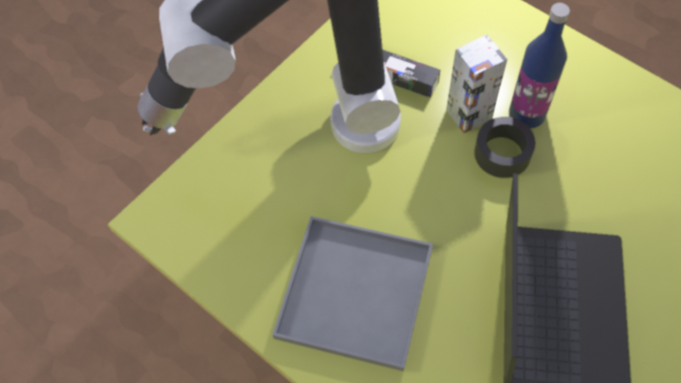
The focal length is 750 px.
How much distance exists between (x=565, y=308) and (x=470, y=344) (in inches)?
7.05

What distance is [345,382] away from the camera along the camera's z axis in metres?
1.27

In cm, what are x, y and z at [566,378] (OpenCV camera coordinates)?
(37.7, 31.1, 124.6)

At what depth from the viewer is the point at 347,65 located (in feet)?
4.25

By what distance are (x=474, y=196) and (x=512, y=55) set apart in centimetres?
35.3

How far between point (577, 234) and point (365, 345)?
1.443 ft

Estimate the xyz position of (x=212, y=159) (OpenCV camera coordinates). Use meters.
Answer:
(-0.252, -0.062, 1.491)

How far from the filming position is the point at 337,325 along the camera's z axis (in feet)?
4.32

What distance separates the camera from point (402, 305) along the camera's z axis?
4.360 ft

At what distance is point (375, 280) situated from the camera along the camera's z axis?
1353 millimetres

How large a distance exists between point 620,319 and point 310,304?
21.18 inches

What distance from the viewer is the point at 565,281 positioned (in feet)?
4.36

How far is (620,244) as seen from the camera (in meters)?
1.36

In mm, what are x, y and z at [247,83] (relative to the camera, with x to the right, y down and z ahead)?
(-301, -350, 2457)

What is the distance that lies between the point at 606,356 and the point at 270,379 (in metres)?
0.98

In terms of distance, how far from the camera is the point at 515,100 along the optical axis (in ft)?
4.80

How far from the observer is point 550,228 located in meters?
1.39
